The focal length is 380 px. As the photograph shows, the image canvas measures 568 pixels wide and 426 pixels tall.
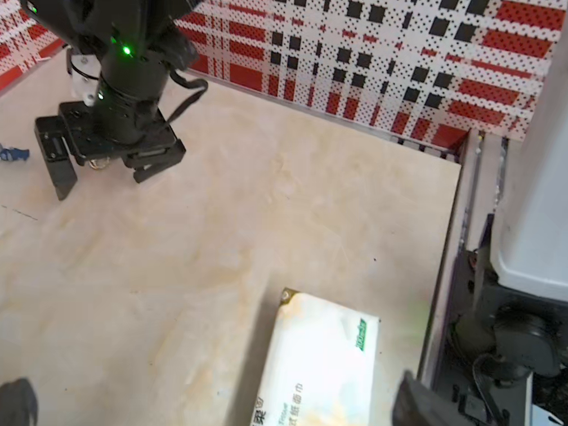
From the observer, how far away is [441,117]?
0.624 meters

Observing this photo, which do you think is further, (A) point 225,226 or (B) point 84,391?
(A) point 225,226

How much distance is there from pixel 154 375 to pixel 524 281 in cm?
31.3

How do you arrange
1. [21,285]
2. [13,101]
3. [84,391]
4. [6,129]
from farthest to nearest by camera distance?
[13,101] → [6,129] → [21,285] → [84,391]

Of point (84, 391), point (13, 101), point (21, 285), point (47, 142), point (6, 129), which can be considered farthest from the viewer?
point (13, 101)

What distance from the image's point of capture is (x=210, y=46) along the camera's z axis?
0.670m

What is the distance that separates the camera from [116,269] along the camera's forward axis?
0.419 meters

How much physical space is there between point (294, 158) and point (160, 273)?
24.1 centimetres

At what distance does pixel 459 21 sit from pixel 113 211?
0.496 meters

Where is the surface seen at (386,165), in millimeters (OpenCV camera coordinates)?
(133, -64, 559)

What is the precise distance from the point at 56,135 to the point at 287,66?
0.426m

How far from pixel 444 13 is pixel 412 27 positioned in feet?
0.127

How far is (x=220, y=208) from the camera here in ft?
1.594

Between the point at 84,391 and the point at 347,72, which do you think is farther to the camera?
the point at 347,72

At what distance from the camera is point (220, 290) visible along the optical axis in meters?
0.424

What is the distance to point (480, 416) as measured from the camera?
1.248 feet

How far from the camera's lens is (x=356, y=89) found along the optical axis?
635 mm

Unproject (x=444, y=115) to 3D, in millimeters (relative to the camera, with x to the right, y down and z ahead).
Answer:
(230, -139, 620)

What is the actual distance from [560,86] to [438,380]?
27.5 centimetres

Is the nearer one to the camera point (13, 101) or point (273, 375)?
point (273, 375)

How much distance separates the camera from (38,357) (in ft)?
1.163

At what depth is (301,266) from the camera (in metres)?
0.454

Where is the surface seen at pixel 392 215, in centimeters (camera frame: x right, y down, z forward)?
(12.7, 0.1, 50.9)
